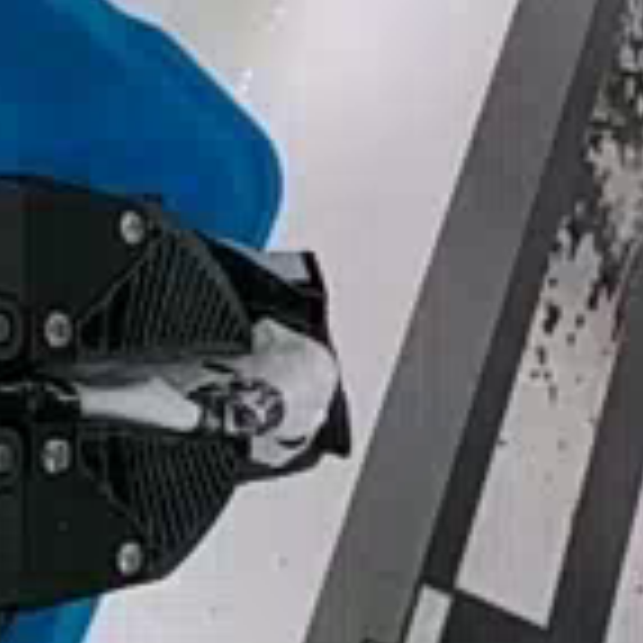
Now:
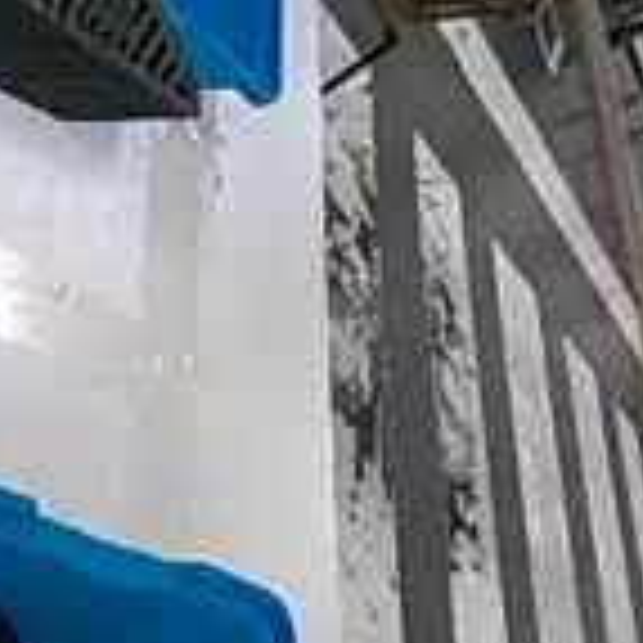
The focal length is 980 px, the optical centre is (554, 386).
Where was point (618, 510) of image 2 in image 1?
out of view
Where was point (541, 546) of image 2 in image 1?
out of view
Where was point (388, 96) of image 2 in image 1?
out of view
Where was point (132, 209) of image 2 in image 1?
out of view
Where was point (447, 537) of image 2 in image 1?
out of view
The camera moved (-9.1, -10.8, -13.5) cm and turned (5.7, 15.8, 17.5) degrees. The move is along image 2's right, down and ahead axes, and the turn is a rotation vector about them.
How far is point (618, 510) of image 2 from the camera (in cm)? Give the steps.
In image 1: out of view, so can't triangulate
Depth by eye ~ 521.3 cm
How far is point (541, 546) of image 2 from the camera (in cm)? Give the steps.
In image 1: out of view, so can't triangulate
Depth by eye ~ 373.5 cm
